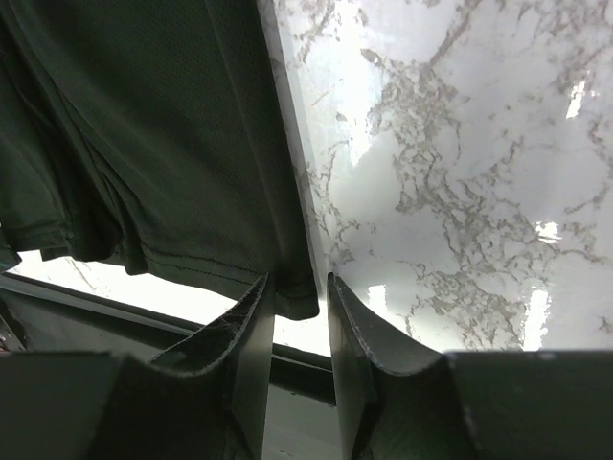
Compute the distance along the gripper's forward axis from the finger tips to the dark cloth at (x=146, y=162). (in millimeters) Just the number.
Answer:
44
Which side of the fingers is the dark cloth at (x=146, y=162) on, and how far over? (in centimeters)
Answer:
left: 6.5
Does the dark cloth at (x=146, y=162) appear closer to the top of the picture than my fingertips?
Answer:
yes
